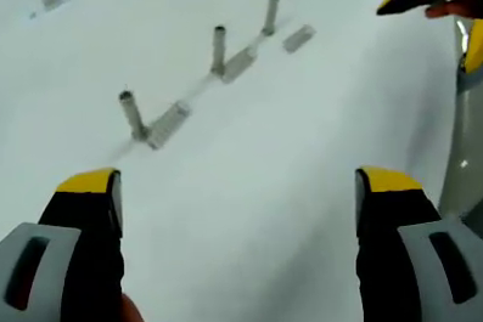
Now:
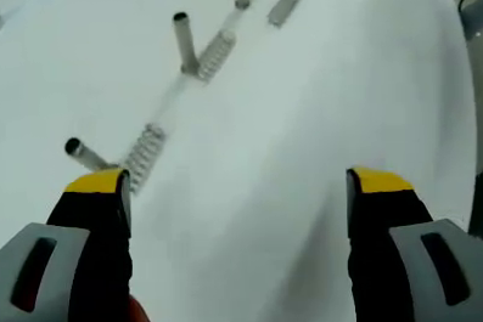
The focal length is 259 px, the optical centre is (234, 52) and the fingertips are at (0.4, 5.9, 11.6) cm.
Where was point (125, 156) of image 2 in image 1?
[154, 121]
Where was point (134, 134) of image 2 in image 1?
[165, 107]
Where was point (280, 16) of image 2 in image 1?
[294, 45]
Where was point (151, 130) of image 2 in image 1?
[179, 107]
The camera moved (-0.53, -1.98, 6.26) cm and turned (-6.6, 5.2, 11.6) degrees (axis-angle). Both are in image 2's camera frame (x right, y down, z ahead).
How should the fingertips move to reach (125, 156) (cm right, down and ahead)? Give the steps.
Match in image 1: (154, 121)
Lens distortion: too large to triangulate
Depth ≈ 16.4 cm
Right of the camera ≈ -7.8 cm
Down from the camera ≈ 7.5 cm
From the fingertips = (right, down, depth) - fingertips = (-7.8, 7.5, 16.4) - (0.4, 5.9, 11.6) = (-8.2, 1.6, 4.8) cm
Between the fingers? no
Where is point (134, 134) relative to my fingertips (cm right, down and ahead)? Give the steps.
Match in image 1: (165, 107)
Lens distortion: too large to triangulate
Depth ≈ 17.7 cm
Right of the camera ≈ -7.5 cm
Down from the camera ≈ 6.2 cm
From the fingertips = (right, down, depth) - fingertips = (-7.5, 6.2, 17.7) - (0.4, 5.9, 11.6) = (-7.9, 0.3, 6.1) cm
Between the fingers? no
